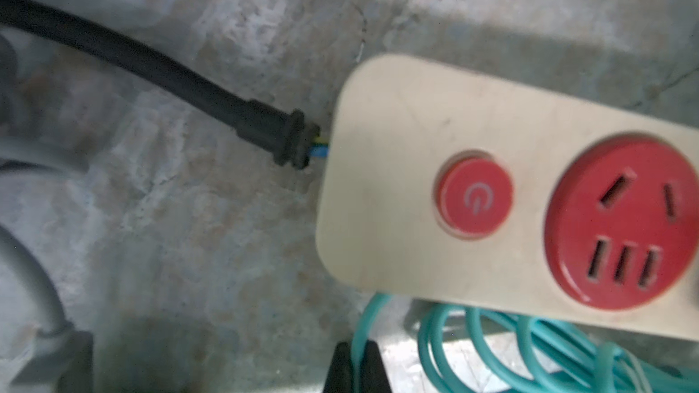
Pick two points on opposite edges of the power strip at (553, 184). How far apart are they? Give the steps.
Actual span: about 4.7 cm
Edges: (522, 313), (575, 98)
Span in pixels = sqrt((575 - 522)^2 + (313 - 98)^2) = 221 px
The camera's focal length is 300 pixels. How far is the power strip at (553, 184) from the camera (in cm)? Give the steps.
Distance = focal length * actual span / span in pixels = 300 * 4.7 / 221 = 6.4 cm
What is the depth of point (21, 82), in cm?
8.1
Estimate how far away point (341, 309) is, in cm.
9.8
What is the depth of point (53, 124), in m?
0.083
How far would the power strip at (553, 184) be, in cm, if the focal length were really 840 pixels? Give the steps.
Distance = focal length * actual span / span in pixels = 840 * 4.7 / 221 = 17.9 cm
